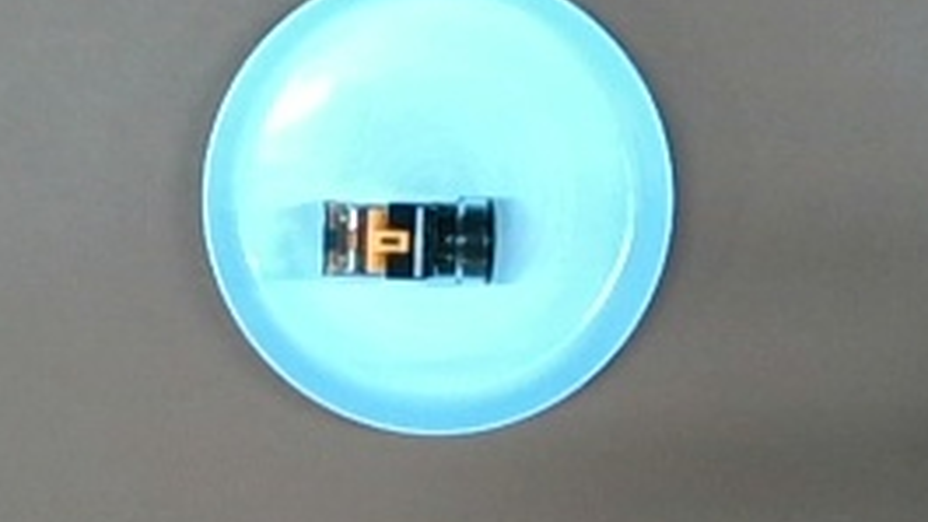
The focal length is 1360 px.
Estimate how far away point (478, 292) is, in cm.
55.5
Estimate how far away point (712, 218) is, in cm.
55.4
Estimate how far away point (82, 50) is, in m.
0.55
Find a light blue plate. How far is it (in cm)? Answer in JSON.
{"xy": [425, 82], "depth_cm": 54.4}
